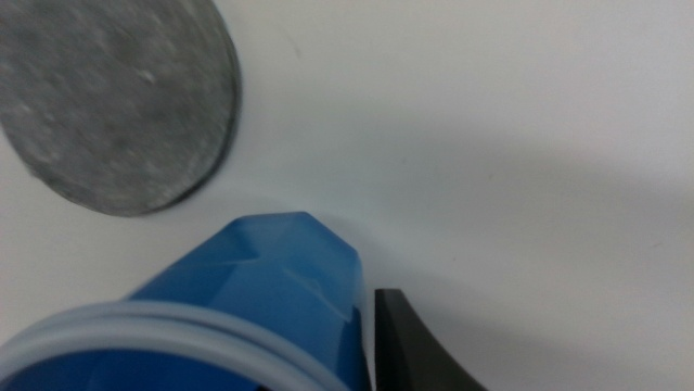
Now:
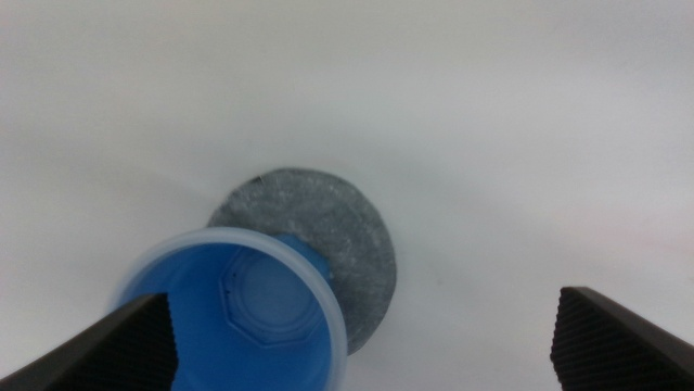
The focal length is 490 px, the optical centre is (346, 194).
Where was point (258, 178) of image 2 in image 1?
out of view
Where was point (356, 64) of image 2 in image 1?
out of view
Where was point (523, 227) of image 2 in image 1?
out of view
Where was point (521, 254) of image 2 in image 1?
out of view
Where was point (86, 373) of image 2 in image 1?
on the gripper
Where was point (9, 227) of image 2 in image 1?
out of view
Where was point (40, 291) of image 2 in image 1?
out of view
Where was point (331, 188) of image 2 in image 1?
out of view
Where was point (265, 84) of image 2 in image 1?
out of view
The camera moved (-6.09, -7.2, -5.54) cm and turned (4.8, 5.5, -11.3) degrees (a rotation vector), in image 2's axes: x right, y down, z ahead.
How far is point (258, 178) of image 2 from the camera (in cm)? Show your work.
Same point in image 1: out of view, so can't triangulate
Depth by eye: about 21.7 cm
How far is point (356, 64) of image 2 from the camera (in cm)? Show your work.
Same point in image 1: out of view, so can't triangulate
Depth by eye: about 21.4 cm
